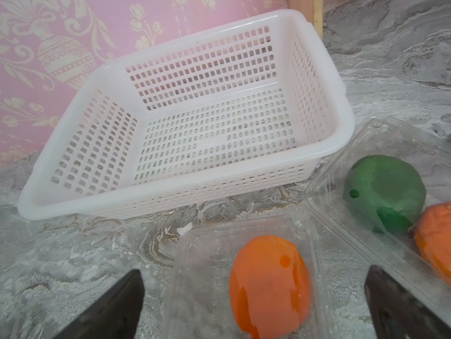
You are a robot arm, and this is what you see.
Which side of the dark green fruit near 384,194 is the bright orange near 269,284 not on, right or left?
Options: left | right
=> right
Using top-left origin pixel coordinates, which of the bright orange near 269,284 or the dark green fruit near 384,194 has the maximum vertical coordinate?
Options: the bright orange | the dark green fruit
=> the bright orange
If the items were numbered upward starting from the bottom of the picture, which of the bright orange near 269,284 or the dark green fruit near 384,194 gets the smaller number?
Options: the dark green fruit | the bright orange
=> the bright orange
Dragging a cursor across the photo from the left edge to the right edge, which would it pass first, the dark green fruit near 384,194 or the bright orange near 269,284?
Options: the dark green fruit | the bright orange
=> the bright orange
